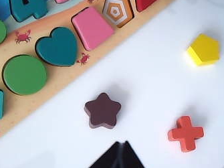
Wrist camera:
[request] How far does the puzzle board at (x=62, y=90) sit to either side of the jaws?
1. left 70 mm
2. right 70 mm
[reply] 1. left 70 mm
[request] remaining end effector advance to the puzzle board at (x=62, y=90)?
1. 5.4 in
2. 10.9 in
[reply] 1. 5.4 in
